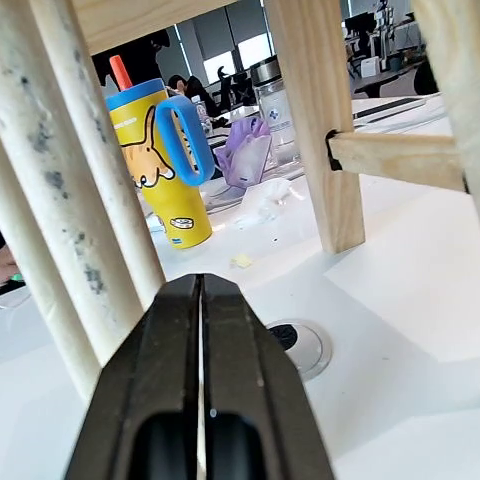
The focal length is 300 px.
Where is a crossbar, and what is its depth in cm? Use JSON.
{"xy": [390, 158], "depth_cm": 16.3}
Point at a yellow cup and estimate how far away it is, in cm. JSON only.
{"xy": [161, 160], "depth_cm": 38.3}
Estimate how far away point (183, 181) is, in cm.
39.0
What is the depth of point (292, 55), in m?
0.194
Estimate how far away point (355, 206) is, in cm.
26.5
